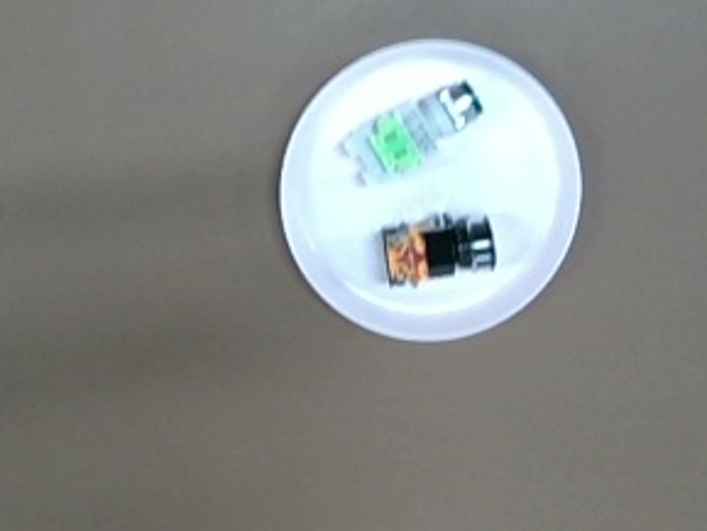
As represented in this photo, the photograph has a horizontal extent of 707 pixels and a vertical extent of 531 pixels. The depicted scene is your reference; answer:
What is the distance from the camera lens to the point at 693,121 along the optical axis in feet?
1.954

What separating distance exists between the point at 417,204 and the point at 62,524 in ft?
1.044

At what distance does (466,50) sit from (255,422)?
0.895 ft

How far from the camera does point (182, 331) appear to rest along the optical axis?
1.999 ft

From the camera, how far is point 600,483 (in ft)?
2.120

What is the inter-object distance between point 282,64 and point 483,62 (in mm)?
122

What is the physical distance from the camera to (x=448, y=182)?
59.6 centimetres

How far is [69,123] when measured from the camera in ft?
1.892

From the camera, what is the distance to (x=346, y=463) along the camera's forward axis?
24.97 inches

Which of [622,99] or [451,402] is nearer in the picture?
[622,99]

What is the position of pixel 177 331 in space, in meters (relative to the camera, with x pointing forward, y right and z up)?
(0.609, -0.114, -0.042)

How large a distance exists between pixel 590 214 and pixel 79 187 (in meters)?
0.323

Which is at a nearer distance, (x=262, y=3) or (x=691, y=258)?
(x=262, y=3)

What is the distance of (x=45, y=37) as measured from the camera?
56.4 centimetres

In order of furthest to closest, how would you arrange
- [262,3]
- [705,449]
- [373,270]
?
1. [705,449]
2. [373,270]
3. [262,3]

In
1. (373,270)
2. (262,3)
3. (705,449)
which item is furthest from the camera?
(705,449)

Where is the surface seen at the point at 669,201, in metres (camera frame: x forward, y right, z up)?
(0.606, 0.199, 0.041)

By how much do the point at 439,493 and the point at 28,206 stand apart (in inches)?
12.86

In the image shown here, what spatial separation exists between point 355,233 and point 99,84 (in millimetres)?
184

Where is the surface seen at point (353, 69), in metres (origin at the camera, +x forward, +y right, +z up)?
(0.563, 0.000, 0.118)

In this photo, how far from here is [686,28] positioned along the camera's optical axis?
0.583m

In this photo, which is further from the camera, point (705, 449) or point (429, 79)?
point (705, 449)

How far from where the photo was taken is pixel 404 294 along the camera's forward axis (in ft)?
1.989
